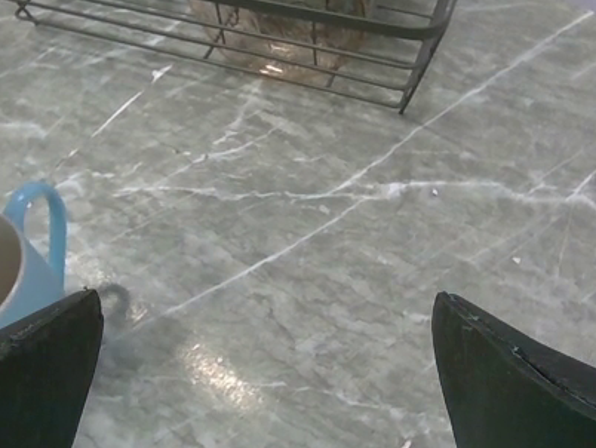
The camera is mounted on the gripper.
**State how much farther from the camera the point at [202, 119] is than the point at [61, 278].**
~0.098 metres

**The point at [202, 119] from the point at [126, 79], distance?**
~0.086 metres

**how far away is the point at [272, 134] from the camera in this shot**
~0.476 metres

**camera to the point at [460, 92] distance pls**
~0.492 metres

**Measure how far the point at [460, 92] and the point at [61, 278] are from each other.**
~0.345 metres

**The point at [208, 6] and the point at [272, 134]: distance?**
~0.118 metres

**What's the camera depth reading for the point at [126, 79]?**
~0.513 metres

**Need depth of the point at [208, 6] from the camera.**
~0.479 metres

